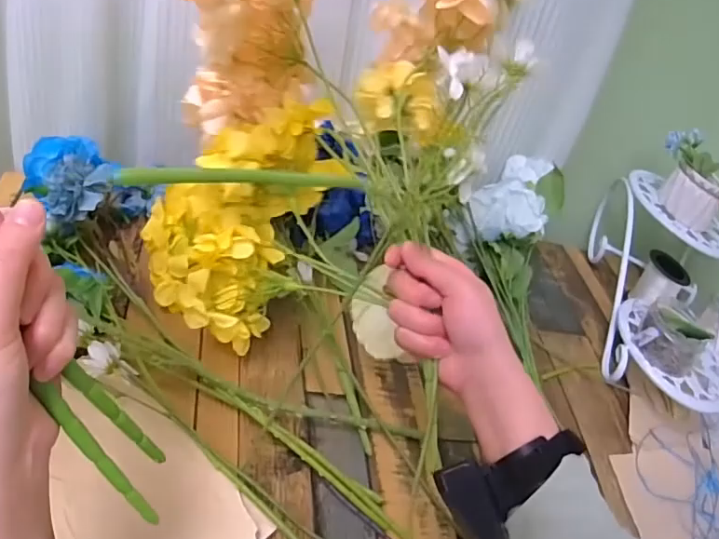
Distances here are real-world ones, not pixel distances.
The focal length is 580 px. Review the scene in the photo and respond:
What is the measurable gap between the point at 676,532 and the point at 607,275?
58.7cm

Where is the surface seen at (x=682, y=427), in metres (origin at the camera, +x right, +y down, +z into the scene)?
(0.508, 0.214, 0.756)

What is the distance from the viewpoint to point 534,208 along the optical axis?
31.40 inches

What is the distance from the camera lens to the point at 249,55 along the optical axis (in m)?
0.511

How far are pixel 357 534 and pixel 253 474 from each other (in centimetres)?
11.3

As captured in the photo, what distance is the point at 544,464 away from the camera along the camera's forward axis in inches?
14.87

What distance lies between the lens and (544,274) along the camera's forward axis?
98.5 centimetres

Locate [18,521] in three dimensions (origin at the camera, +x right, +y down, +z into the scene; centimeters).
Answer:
(-14.7, 11.0, 20.1)

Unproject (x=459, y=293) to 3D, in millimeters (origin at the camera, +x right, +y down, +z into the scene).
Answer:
(74, 16, 417)

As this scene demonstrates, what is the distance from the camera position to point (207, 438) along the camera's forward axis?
52.1 centimetres

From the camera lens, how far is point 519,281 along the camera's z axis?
0.824m

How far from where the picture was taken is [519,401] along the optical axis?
400mm

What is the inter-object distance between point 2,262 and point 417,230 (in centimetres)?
31.4

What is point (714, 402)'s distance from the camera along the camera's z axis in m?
0.731

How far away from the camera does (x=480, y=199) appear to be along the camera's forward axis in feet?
2.661

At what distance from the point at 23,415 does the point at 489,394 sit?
309mm

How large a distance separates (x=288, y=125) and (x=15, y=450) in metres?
0.378

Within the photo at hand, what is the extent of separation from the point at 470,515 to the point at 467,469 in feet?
0.111
